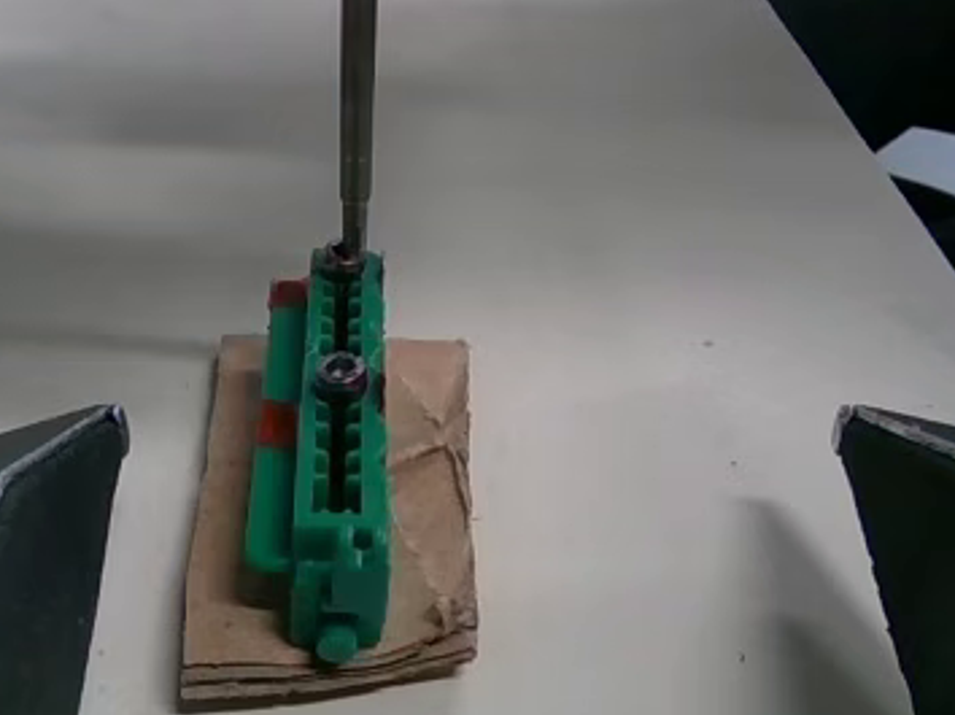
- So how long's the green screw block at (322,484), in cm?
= 4.1
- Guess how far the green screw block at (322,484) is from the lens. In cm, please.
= 9.5
